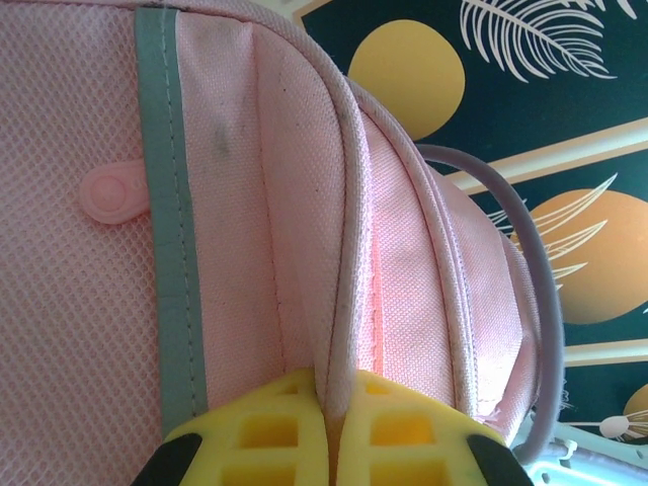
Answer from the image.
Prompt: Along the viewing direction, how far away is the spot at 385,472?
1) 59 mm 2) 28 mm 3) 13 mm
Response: 1

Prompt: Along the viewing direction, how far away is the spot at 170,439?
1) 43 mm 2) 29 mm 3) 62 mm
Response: 3

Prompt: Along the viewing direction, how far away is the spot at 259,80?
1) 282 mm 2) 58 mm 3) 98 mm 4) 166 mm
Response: 3

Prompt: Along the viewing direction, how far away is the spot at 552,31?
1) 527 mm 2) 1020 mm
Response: 1

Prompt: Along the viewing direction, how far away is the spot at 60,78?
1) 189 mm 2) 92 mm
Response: 2

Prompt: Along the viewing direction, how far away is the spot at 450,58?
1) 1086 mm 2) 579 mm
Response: 2

